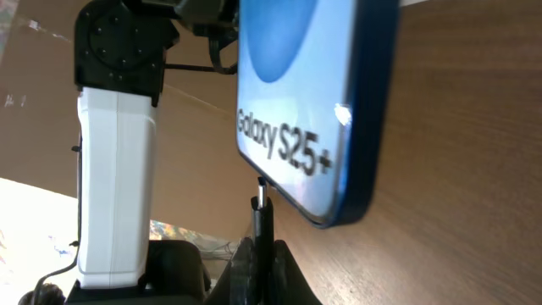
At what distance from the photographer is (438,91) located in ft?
1.576

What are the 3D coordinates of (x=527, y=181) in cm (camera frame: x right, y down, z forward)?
(30.9, 3.6, 32.5)

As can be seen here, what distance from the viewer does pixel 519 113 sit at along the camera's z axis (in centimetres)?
35.7

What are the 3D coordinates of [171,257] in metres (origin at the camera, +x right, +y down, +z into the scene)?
(-0.110, 0.120, 0.310)

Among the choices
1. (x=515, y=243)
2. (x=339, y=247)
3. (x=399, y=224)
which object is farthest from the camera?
(x=339, y=247)

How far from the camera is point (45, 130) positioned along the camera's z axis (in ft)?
2.686

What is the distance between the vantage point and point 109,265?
9.99 inches

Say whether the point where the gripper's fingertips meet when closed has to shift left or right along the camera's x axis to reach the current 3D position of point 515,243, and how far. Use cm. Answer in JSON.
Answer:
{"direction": "right", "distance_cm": 28.4}

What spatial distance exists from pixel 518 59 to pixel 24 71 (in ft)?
3.680

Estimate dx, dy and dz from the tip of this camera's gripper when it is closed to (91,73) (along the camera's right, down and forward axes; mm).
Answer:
(-134, -94, 112)

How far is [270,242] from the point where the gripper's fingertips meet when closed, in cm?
1.0

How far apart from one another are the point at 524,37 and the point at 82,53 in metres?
0.540

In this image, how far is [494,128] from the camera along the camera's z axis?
37.8 cm

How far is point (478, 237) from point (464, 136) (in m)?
0.148

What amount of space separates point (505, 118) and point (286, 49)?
44.1 centimetres

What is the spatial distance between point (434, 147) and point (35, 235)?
2.793 metres

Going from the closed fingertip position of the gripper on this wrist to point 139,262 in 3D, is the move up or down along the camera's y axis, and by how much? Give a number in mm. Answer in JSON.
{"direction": "down", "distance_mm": 72}

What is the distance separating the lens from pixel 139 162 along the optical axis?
0.792 feet

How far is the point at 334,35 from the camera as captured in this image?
1.85 inches

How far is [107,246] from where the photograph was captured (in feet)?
0.822

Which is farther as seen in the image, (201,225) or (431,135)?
(201,225)

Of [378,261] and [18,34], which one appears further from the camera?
[18,34]

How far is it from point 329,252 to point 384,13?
1.930 ft

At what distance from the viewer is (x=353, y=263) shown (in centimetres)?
50.8

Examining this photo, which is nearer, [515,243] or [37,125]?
[515,243]

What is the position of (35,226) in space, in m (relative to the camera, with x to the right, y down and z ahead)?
(-1.826, 0.589, 2.136)

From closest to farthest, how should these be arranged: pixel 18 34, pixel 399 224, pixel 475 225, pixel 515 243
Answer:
pixel 515 243
pixel 475 225
pixel 399 224
pixel 18 34
